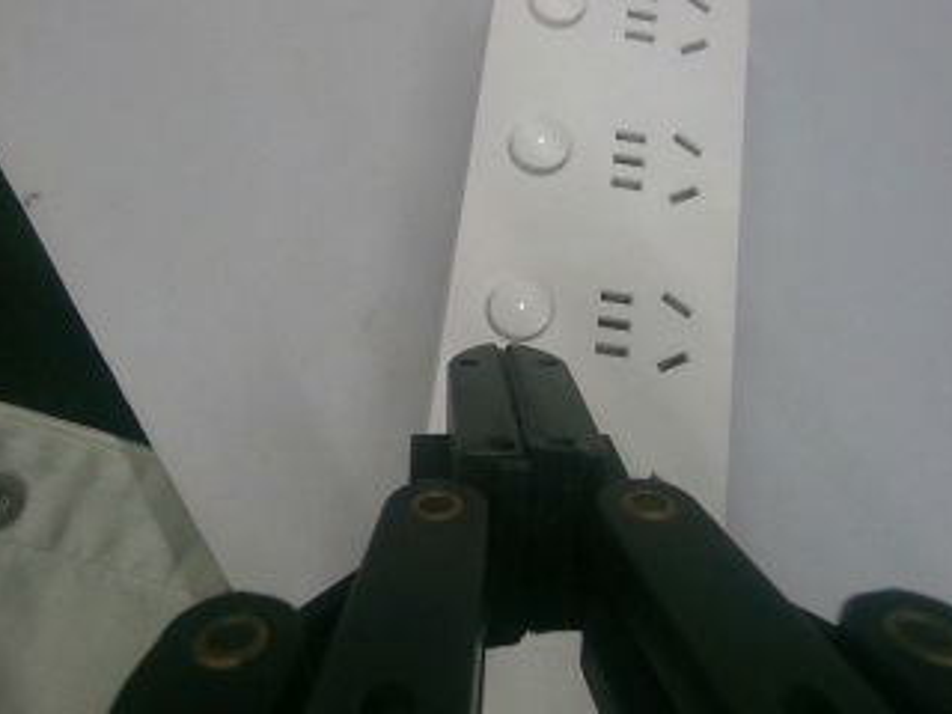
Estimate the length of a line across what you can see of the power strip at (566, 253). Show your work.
Actual size ≈ 6.7 cm
Edges: (455, 248), (737, 261)
Size in pixels = √((737 − 455)² + (261 − 248)²) = 282 px
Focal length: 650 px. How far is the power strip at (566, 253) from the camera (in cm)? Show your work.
Distance from the camera = focal length × actual size ÷ size in pixels = 650 × 6.7 ÷ 282 = 15.4 cm
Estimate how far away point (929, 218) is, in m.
0.19
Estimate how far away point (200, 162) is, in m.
0.19
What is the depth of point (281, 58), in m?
0.20
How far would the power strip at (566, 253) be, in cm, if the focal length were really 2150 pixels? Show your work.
Distance from the camera = focal length × actual size ÷ size in pixels = 2150 × 6.7 ÷ 282 = 51.1 cm
